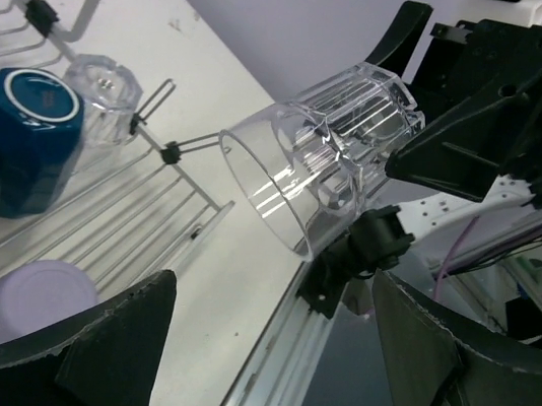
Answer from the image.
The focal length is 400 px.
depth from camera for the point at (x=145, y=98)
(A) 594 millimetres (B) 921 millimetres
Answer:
(A) 594 millimetres
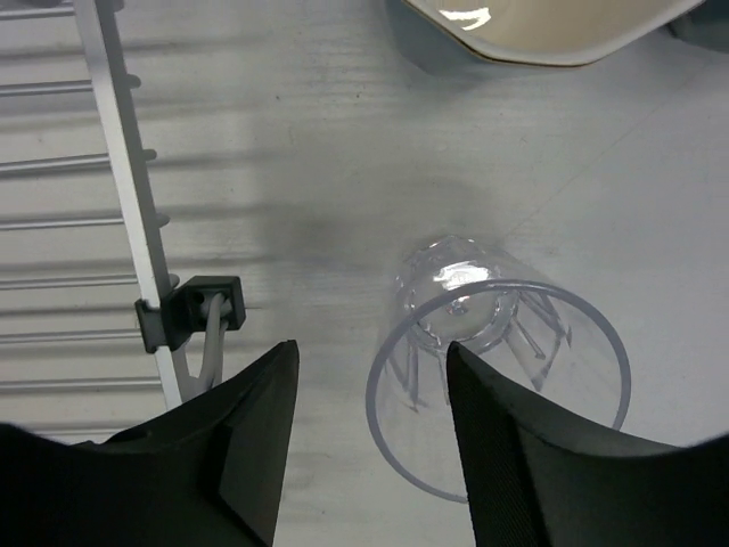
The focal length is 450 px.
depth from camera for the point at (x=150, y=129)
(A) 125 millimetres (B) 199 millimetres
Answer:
(B) 199 millimetres
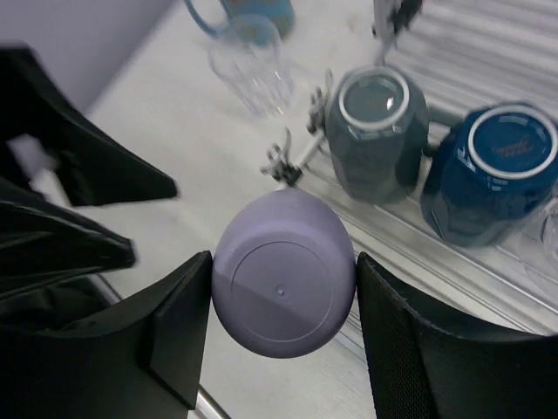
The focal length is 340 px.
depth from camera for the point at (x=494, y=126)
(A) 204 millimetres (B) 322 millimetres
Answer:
(A) 204 millimetres
